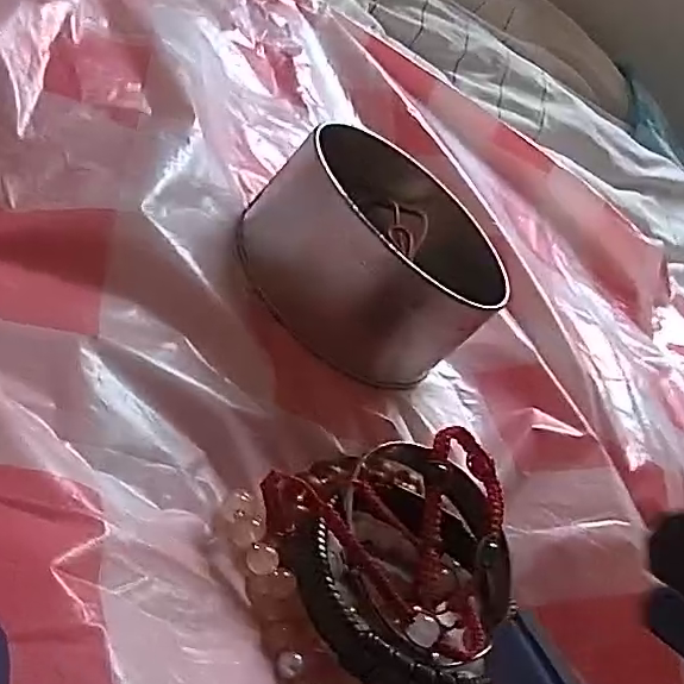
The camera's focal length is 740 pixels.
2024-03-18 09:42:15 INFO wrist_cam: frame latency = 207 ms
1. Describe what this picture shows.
An open round metal tin sits beside a pile of beaded, braided and dark bracelets on a shiny red, pink and white checkered plastic sheet.
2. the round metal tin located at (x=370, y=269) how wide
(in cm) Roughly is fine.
9 cm.
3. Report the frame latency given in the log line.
207 ms
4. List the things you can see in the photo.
Metal tin, pile of bracelets, checkered plastic sheet, striped fabric
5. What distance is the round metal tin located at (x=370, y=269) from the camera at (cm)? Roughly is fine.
24 cm.
